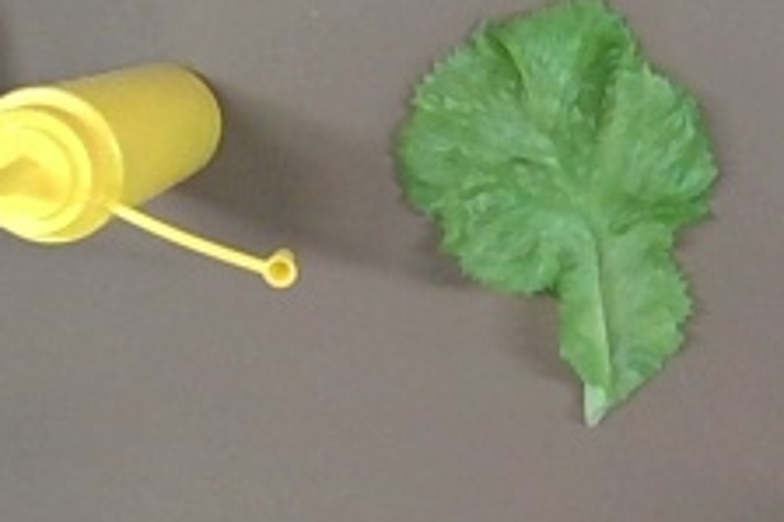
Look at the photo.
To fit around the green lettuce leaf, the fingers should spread 0.139 m.
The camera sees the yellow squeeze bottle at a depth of 0.399 m.
